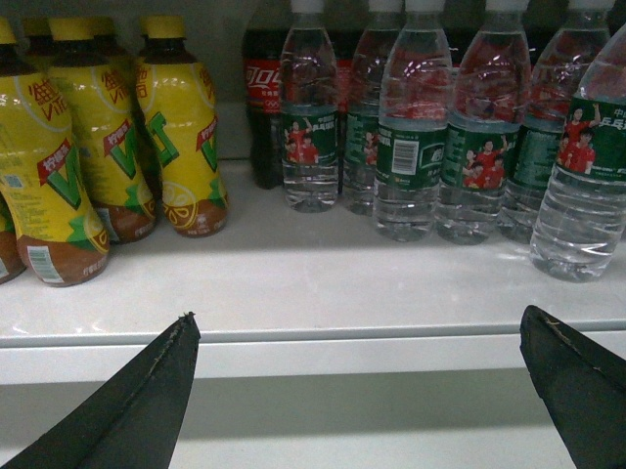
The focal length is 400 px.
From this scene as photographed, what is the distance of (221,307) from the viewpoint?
1.047 feet

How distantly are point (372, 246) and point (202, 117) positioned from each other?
202 mm

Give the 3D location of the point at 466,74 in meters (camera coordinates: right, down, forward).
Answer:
(0.122, -0.144, 0.331)

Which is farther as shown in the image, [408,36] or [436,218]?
[436,218]

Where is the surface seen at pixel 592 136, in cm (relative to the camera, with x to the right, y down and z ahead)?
(19.6, -7.9, 28.3)

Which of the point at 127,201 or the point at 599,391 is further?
the point at 127,201

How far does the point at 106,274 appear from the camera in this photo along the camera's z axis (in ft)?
1.170

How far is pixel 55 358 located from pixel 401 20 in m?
0.406

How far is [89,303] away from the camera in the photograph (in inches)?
12.65

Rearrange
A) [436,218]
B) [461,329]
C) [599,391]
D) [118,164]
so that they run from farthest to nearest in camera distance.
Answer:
[436,218]
[118,164]
[461,329]
[599,391]

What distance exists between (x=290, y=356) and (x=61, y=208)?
215 mm

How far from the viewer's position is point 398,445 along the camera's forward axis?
0.478 metres

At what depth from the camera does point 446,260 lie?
1.238 ft

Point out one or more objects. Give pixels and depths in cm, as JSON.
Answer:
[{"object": "cola bottle", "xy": [265, 97], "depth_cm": 45.2}]

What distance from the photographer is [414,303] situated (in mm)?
324

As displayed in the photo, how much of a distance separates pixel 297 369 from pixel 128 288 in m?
0.164

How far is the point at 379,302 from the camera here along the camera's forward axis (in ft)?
1.068

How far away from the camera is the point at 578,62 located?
319mm
